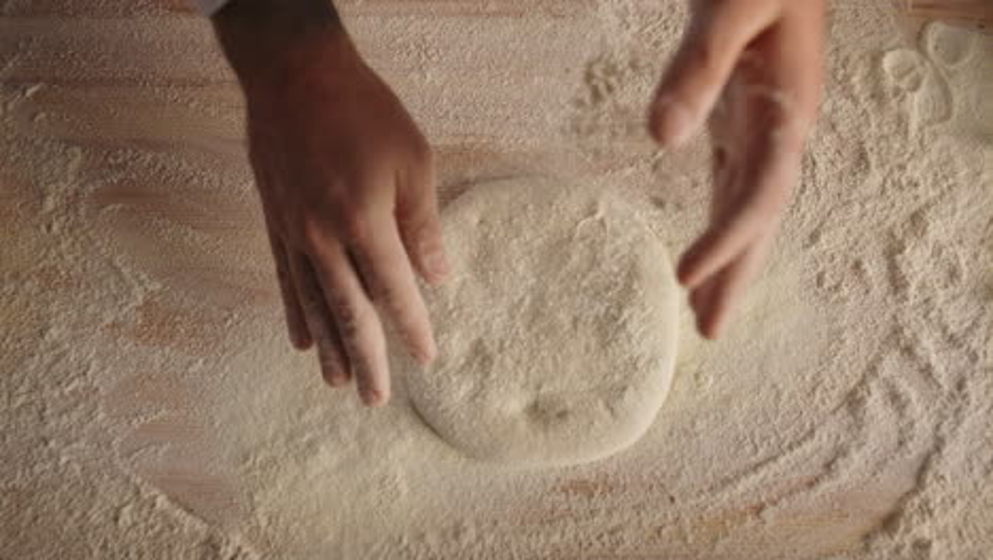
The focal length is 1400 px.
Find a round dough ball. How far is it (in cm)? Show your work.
Location: (548, 325)
Endpoints: (525, 465), (571, 185)
Size in pixels = sqrt((571 - 525)**2 + (465 - 185)**2) = 284 px
Real size ~ 14.5 cm
Distance = focal length * real size / size in pixels = 1400 * 14.5 / 284 = 71.5 cm
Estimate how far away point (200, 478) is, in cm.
71.5
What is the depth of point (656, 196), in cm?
75.7
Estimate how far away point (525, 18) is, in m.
0.790
